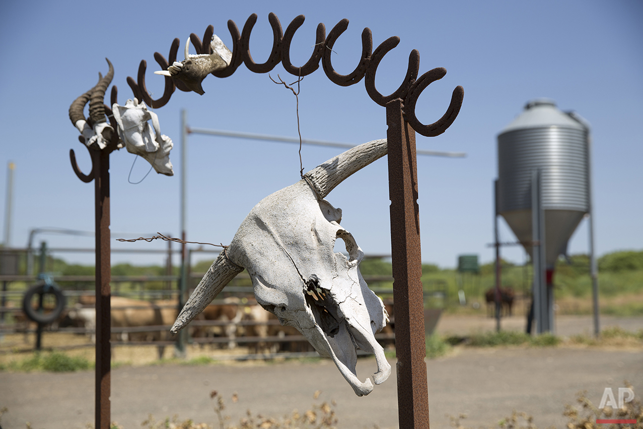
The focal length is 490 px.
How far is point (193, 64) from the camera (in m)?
2.383
